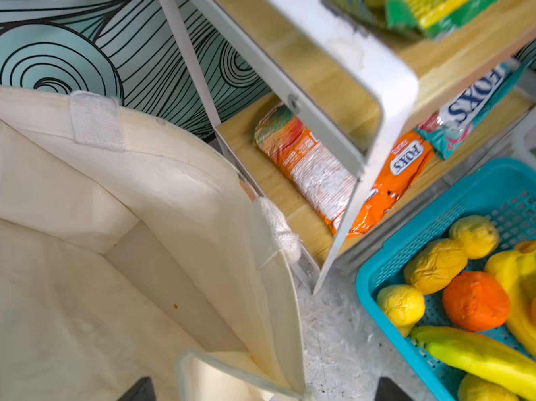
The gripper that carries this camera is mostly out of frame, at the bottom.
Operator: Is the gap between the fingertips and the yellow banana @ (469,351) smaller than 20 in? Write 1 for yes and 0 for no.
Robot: 1
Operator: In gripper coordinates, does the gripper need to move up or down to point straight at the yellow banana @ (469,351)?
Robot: down
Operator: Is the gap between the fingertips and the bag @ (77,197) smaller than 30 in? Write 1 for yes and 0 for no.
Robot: 1
